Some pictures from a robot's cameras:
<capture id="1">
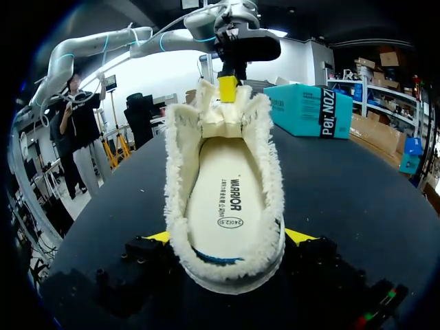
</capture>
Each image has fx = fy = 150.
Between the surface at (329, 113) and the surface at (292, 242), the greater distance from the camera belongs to the surface at (329, 113).
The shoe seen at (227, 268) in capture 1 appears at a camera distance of 2.2 in.
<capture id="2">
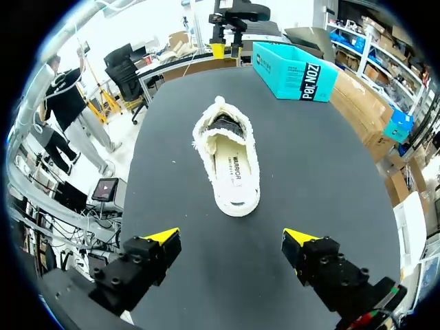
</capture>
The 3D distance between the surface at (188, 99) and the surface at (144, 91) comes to 43.3 in.
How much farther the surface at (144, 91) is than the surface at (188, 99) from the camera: 24.9 in.
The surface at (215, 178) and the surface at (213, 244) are 4.3 in apart.
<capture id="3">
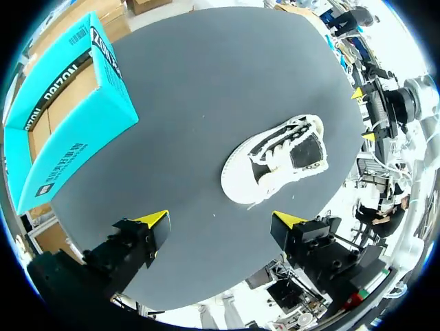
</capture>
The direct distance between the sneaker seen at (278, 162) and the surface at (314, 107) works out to 10.3 in.
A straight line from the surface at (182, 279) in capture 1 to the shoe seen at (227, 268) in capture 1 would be 1.9 in long.
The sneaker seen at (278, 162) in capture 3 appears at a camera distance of 8.0 in.
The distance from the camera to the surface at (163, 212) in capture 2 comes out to 9.9 in.
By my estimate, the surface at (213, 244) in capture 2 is 8.6 in from the camera.
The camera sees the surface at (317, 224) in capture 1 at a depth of 4.5 in.
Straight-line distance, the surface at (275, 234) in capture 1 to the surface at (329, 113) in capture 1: 16.3 in.
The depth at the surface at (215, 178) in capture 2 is 8.7 in.
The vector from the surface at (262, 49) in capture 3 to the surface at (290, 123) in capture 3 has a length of 8.6 in.
